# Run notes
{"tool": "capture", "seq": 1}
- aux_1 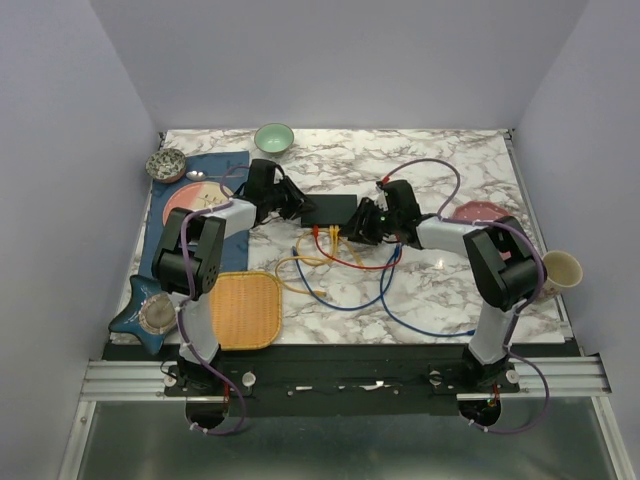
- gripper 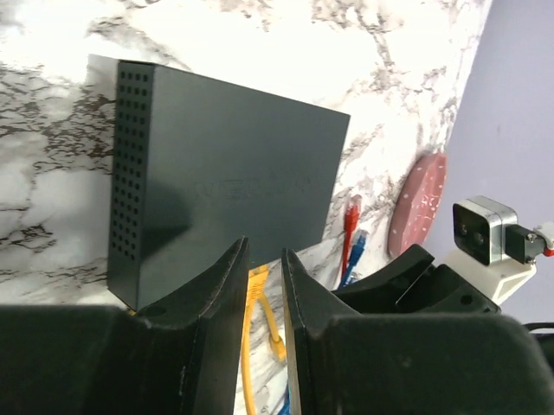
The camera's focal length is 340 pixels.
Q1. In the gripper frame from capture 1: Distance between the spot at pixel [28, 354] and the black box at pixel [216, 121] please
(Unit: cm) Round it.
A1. 13 centimetres

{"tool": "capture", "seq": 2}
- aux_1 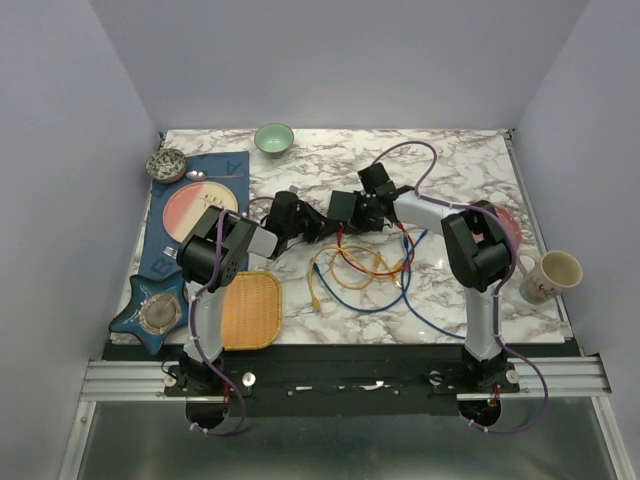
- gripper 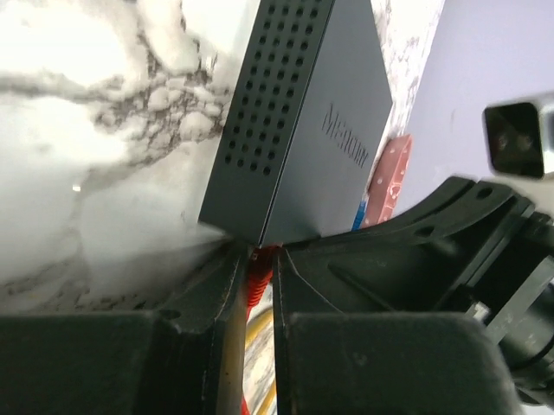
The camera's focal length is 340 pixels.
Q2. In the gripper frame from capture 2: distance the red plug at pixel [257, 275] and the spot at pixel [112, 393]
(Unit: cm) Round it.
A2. Estimated: 8 centimetres.

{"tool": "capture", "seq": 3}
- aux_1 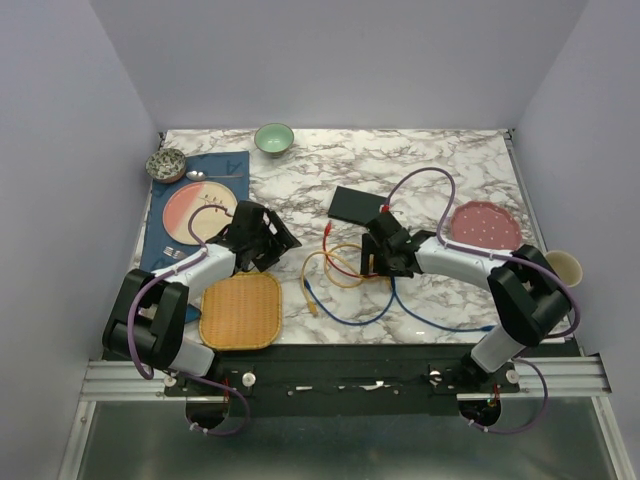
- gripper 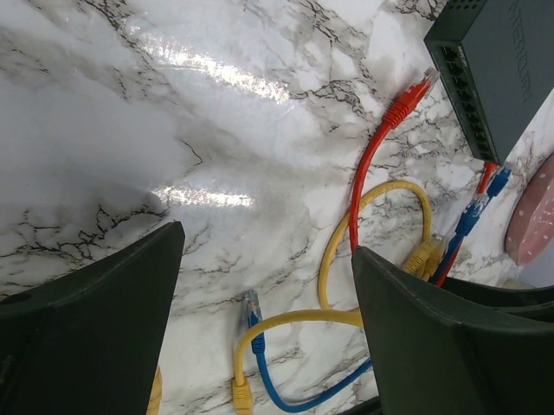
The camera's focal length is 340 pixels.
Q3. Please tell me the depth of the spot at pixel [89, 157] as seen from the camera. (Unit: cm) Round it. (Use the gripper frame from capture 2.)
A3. Its depth is about 7 centimetres.

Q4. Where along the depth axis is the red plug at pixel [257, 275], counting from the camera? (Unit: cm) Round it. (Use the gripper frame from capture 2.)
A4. About 11 centimetres from the camera.

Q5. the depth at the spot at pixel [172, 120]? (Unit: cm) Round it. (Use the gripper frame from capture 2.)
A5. It's 9 centimetres away.

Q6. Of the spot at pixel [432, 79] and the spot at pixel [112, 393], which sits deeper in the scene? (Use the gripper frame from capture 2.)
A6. It's the spot at pixel [432, 79].

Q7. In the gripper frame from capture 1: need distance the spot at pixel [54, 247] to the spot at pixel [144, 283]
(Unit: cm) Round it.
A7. It's about 4 centimetres.

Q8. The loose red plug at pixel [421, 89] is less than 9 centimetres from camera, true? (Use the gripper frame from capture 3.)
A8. no

